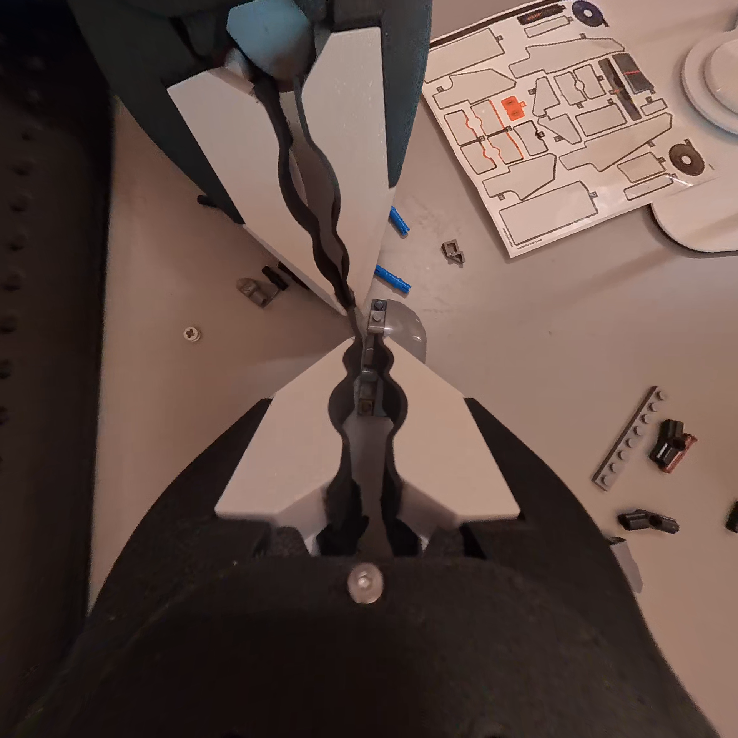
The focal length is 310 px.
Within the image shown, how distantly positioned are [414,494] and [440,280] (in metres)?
0.140

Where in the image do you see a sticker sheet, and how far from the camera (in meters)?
[559,120], 0.198 meters

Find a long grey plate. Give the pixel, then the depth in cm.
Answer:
(627, 437), 16.1 cm

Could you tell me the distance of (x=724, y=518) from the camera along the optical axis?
0.514 ft

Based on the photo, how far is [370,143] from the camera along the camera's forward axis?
0.336ft

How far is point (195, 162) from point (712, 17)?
369 millimetres

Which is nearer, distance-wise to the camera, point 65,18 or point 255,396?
point 255,396

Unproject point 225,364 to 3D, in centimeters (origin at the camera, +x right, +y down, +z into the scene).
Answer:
(-7.8, -0.3, 16.7)

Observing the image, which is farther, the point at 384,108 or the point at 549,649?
the point at 384,108

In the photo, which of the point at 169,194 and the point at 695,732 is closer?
the point at 695,732

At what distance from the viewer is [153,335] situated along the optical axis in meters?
0.169

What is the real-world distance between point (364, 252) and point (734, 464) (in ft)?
0.720

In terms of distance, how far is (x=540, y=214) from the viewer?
7.30 inches

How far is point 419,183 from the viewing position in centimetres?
19.2

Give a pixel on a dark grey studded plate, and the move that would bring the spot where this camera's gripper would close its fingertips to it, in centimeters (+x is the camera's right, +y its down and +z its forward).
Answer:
(377, 316), offset (0.4, -1.3, 1.2)

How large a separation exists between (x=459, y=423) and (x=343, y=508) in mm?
38

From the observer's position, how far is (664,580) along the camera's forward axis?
0.151 m

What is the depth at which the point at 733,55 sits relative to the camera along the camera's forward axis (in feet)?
0.661

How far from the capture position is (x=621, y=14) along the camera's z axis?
21.7cm

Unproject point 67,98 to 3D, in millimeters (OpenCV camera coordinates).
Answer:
(-172, -154, 176)
